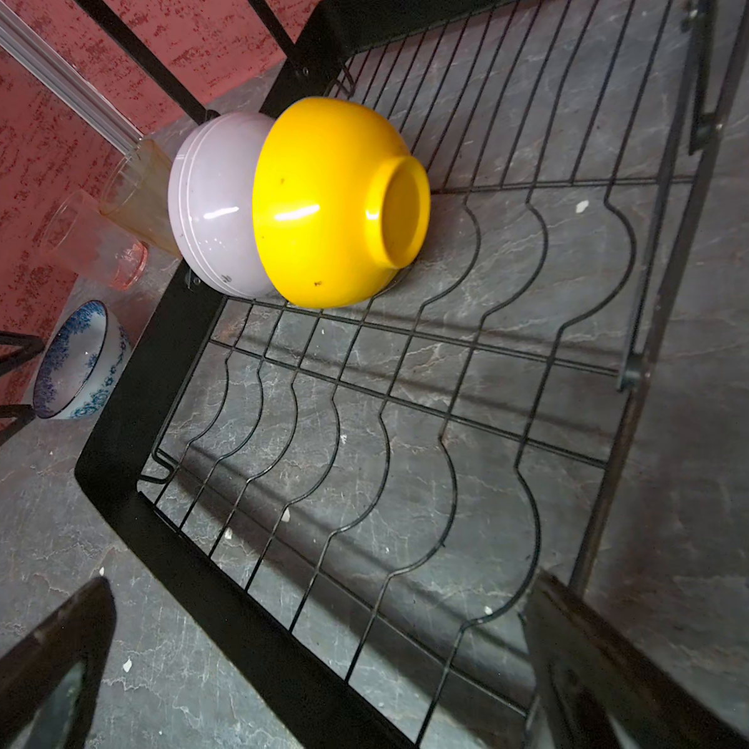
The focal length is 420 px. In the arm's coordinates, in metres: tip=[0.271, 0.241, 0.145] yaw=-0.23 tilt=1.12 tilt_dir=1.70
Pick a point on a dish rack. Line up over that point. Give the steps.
Dish rack: pixel (347, 469)
Going straight down, the gripper lands at: (481, 615)
Gap right in the picture: about -0.061 m
Gap up in the picture: about 0.072 m
Picture right, in the arm's axes = (cos(yaw), sin(yaw)) = (cos(-0.23), sin(-0.23)) = (0.974, -0.228)
Picture up, in the arm's axes = (-sin(yaw), cos(yaw)) = (0.228, 0.974)
Move = gap right * picture right + gap up * picture up = -0.061 * (0.974, -0.228) + 0.072 * (0.228, 0.974) = (-0.043, 0.084) m
Goal = tip + move = (0.271, 0.241) + (-0.043, 0.084) = (0.228, 0.325) m
Length of the move = sqrt((-0.043)^2 + 0.084^2) = 0.094 m
Lined up already (within 0.02 m)? 0.094 >= 0.02, so no
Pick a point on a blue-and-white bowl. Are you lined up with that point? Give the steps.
Blue-and-white bowl: pixel (68, 362)
Going straight down, the gripper lands at: (481, 615)
Gap right in the picture: about -0.377 m
Gap up in the picture: about 0.231 m
Picture right, in the arm's axes = (cos(yaw), sin(yaw)) = (cos(-0.23), sin(-0.23)) = (0.974, -0.228)
Picture up, in the arm's axes = (-sin(yaw), cos(yaw)) = (0.228, 0.974)
Move = gap right * picture right + gap up * picture up = -0.377 * (0.974, -0.228) + 0.231 * (0.228, 0.974) = (-0.315, 0.311) m
Goal = tip + move = (0.271, 0.241) + (-0.315, 0.311) = (-0.044, 0.552) m
Length of the move = sqrt((-0.315)^2 + 0.311^2) = 0.443 m
Lined up (within 0.02 m)? 0.443 >= 0.02, so no
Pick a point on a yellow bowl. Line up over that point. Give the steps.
Yellow bowl: pixel (339, 214)
Going straight down, the gripper lands at: (481, 615)
Gap right in the picture: about -0.007 m
Gap up in the picture: about 0.156 m
Picture right, in the arm's axes = (cos(yaw), sin(yaw)) = (cos(-0.23), sin(-0.23)) = (0.974, -0.228)
Picture up, in the arm's axes = (-sin(yaw), cos(yaw)) = (0.228, 0.974)
Move = gap right * picture right + gap up * picture up = -0.007 * (0.974, -0.228) + 0.156 * (0.228, 0.974) = (0.029, 0.154) m
Goal = tip + move = (0.271, 0.241) + (0.029, 0.154) = (0.300, 0.395) m
Length of the move = sqrt(0.029^2 + 0.154^2) = 0.157 m
Lined up already (within 0.02 m)? 0.157 >= 0.02, so no
